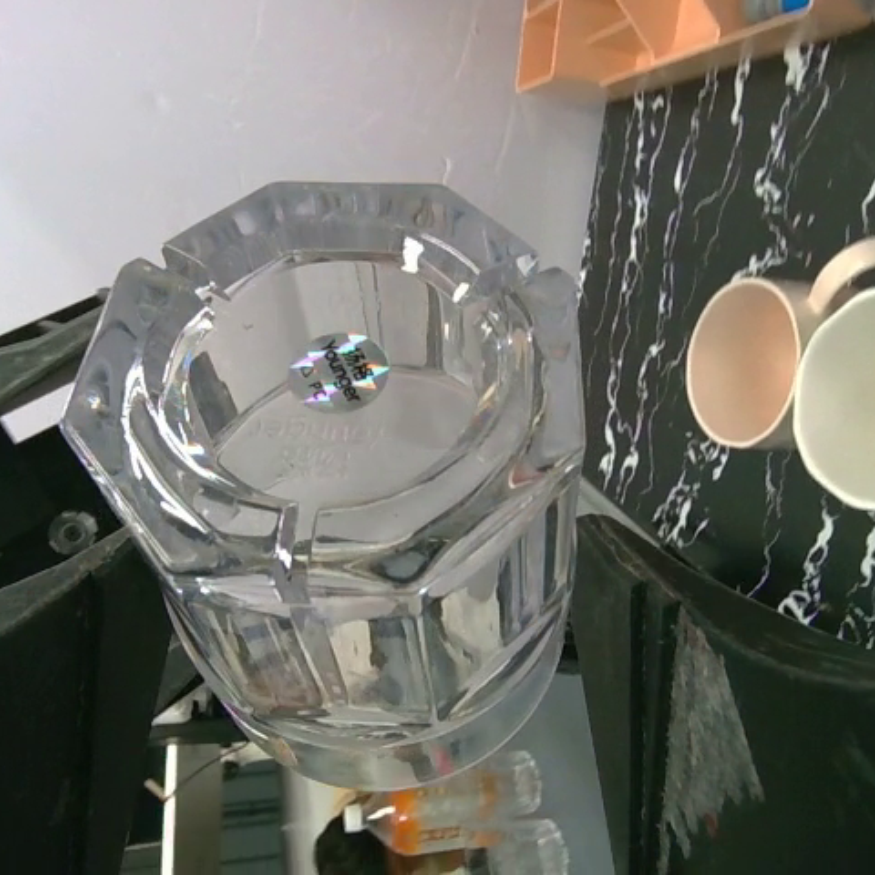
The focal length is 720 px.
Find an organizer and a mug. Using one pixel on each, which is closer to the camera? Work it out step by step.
Organizer: at (617, 46), depth ≈ 57.8 cm
Mug: at (755, 329), depth ≈ 40.2 cm
Compare the depths: 40.2 < 57.8
Closer to the camera: mug
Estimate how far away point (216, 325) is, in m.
0.120
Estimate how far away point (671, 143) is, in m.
0.582
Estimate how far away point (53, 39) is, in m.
0.604
